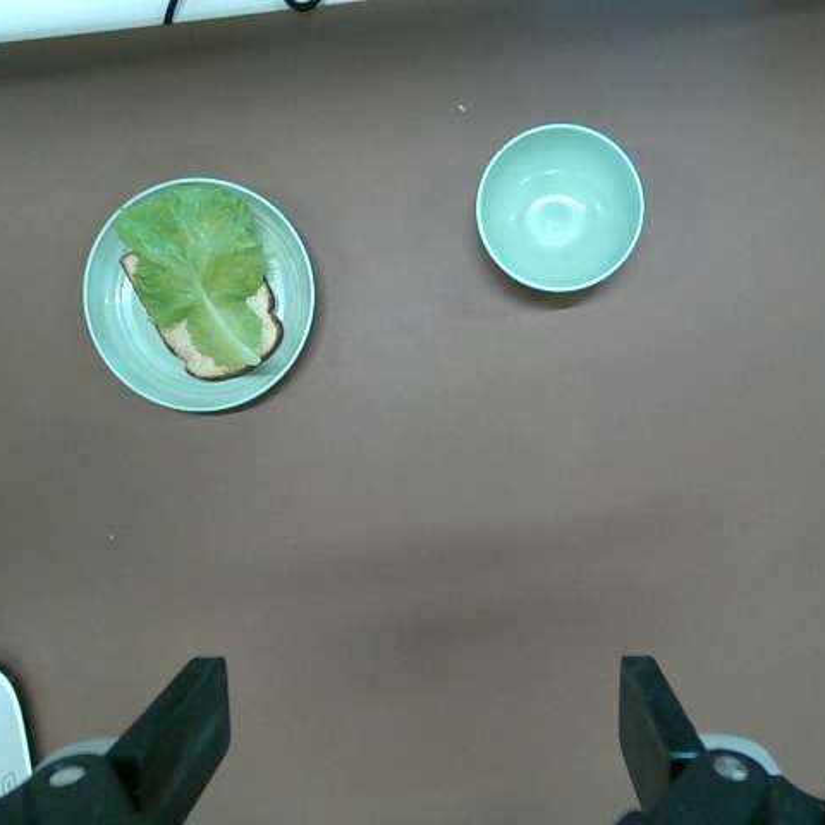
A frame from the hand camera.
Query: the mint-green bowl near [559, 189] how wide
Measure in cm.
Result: 13.4 centimetres.
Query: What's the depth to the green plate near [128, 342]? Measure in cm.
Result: 58.1 centimetres.
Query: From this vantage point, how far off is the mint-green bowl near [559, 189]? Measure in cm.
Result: 57.2 centimetres.
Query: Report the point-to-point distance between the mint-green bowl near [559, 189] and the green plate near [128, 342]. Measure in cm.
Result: 39.9 centimetres.
